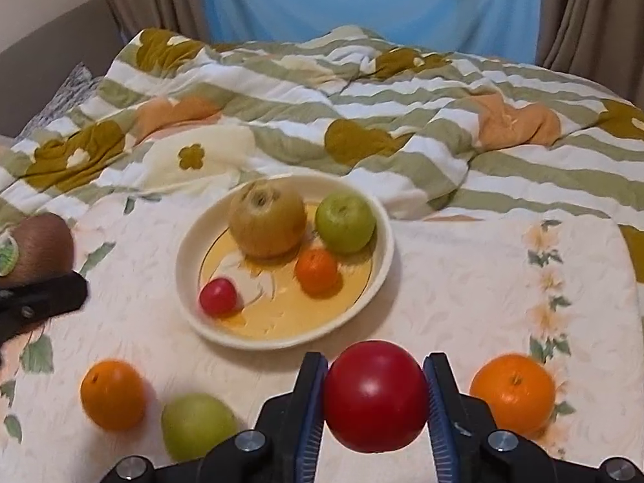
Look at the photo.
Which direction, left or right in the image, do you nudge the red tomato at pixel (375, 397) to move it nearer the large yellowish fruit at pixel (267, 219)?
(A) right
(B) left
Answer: B
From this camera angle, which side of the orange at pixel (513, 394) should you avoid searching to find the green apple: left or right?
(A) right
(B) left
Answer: A
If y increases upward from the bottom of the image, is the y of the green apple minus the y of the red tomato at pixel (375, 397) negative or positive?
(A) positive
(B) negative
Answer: A
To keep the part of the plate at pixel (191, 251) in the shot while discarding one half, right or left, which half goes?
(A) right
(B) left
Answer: A
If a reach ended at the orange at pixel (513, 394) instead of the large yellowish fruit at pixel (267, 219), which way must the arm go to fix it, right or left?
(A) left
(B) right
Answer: A
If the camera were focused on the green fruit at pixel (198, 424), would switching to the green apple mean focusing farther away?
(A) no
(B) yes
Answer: B
